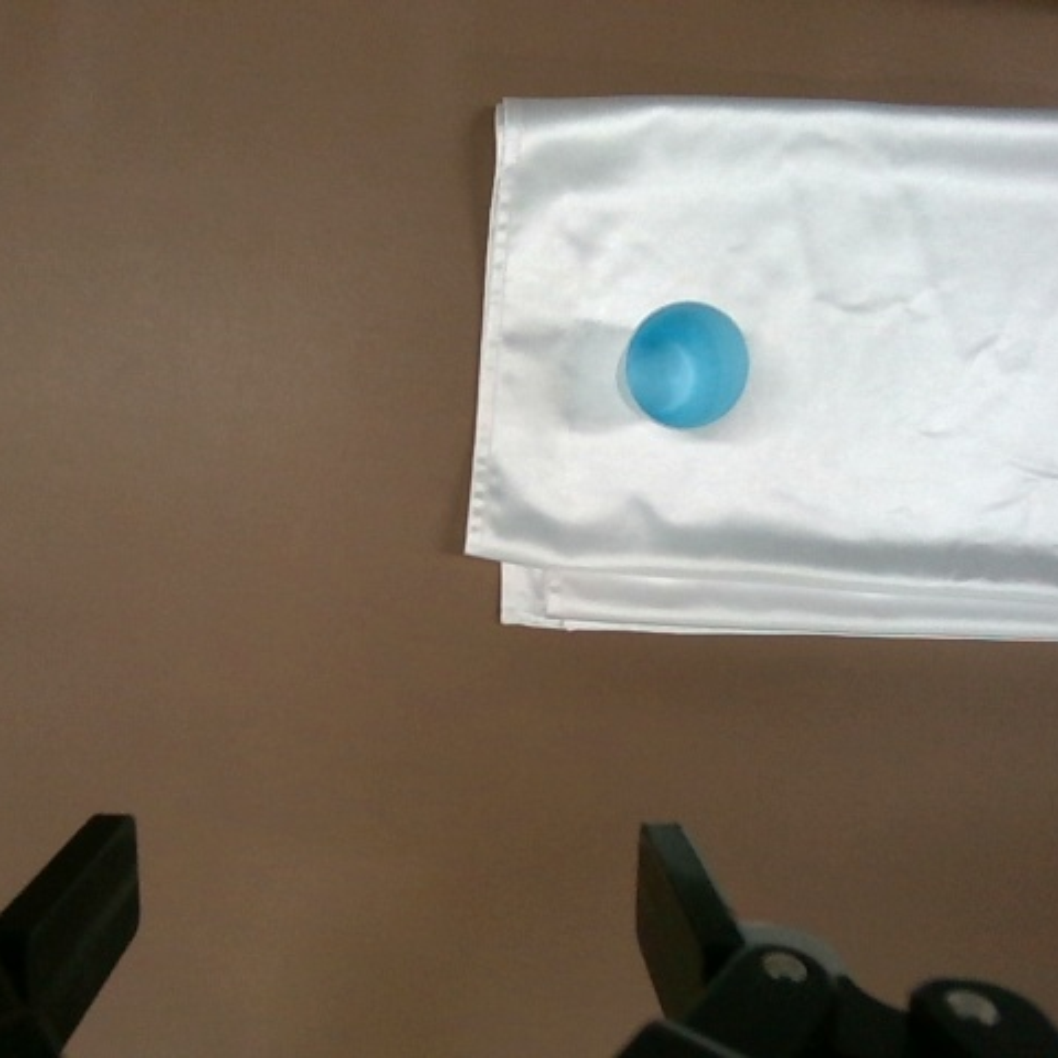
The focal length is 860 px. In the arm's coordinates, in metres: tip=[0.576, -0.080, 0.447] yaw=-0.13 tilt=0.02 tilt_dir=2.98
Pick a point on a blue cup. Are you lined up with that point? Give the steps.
Blue cup: pixel (688, 358)
Going straight down, the gripper lands at: (445, 571)
Gap right in the picture ≈ 0.158 m
Gap up in the picture ≈ 0.140 m
Picture right, in the arm's axes = (cos(yaw), sin(yaw)) = (cos(-0.13), sin(-0.13)) = (0.992, -0.130)
Picture up, in the arm's axes = (-sin(yaw), cos(yaw)) = (0.130, 0.992)
Move = gap right × picture right + gap up × picture up = 0.158 × (0.992, -0.130) + 0.140 × (0.130, 0.992) = (0.175, 0.118) m
Goal = tip + move = (0.576, -0.080) + (0.175, 0.118) = (0.751, 0.038) m
Length of the move = √(0.175² + 0.118²) = 0.211 m
Lined up (within 0.02 m)? 0.211 ≥ 0.02, so no
